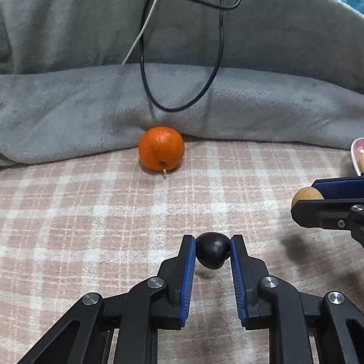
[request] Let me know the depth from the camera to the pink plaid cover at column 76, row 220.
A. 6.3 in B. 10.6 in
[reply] A. 6.3 in
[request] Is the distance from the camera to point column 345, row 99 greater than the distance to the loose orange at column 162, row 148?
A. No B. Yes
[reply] B. Yes
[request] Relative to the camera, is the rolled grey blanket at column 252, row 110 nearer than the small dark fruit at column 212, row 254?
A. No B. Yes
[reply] A. No
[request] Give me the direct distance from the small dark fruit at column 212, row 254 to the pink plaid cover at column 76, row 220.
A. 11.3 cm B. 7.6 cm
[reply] A. 11.3 cm
